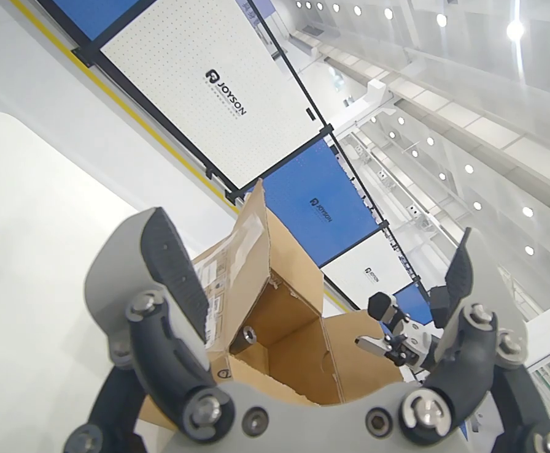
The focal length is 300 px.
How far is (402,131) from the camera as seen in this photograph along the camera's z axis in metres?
7.909

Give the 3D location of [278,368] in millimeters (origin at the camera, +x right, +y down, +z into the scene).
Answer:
(9, 309, 646)

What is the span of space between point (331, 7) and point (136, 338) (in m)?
9.984

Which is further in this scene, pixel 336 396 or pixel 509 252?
pixel 509 252

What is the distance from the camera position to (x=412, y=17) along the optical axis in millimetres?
6060

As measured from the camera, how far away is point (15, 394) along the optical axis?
308 mm

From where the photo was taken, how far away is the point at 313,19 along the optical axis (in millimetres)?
8225

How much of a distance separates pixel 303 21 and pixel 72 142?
29.108 feet

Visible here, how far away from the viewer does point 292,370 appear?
62.2 centimetres

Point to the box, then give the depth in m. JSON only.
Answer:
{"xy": [286, 314], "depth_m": 0.641}

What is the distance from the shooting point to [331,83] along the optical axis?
773.9cm

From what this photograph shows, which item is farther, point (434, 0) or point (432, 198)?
point (432, 198)

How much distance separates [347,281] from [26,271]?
3858mm

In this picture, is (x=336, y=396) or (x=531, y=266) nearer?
(x=336, y=396)

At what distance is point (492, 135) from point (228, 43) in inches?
254.00

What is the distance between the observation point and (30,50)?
1.684 meters

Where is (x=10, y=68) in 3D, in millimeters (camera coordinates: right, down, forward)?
(-1303, -770, 1498)

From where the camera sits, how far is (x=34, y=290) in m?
0.383
